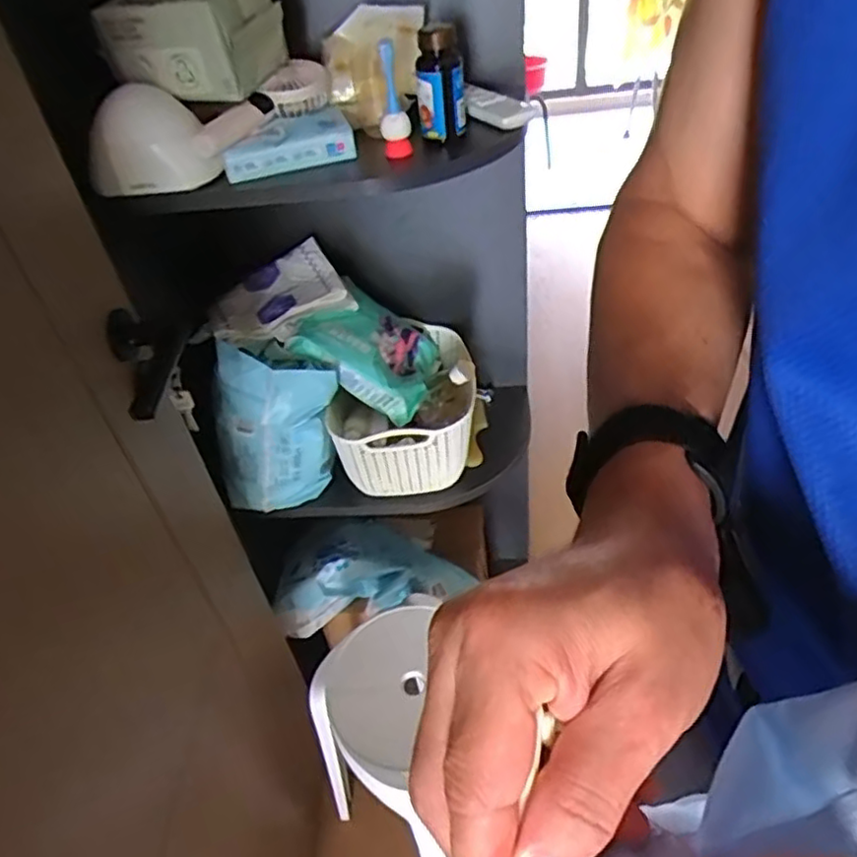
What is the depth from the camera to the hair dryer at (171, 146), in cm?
69.8
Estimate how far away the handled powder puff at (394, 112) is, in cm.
69.6
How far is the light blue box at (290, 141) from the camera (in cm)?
73.3
